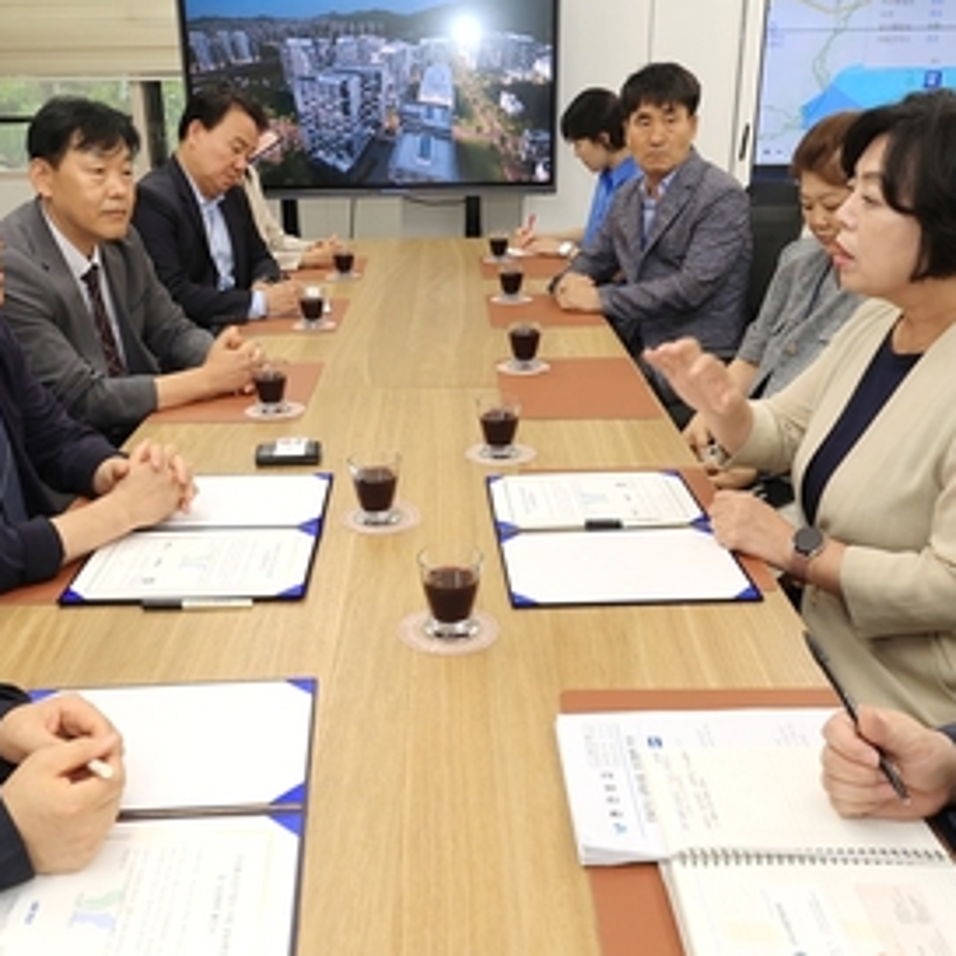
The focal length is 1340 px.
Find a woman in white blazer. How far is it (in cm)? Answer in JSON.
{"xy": [915, 414], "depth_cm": 145.6}
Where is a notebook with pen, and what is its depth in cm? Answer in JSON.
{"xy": [782, 877], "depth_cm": 91.1}
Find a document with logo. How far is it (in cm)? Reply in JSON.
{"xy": [148, 880], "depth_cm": 93.2}
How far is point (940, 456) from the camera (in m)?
1.43
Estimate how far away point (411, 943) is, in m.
0.88
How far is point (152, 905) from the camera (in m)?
0.91
